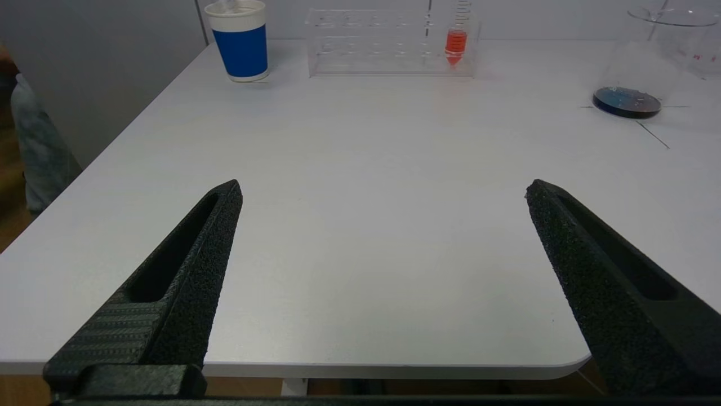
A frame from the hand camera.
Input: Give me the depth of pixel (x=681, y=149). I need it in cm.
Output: 37.4 centimeters.
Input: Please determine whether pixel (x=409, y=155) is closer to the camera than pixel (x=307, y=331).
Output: No.
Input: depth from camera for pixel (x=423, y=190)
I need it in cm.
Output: 33.0 centimeters.
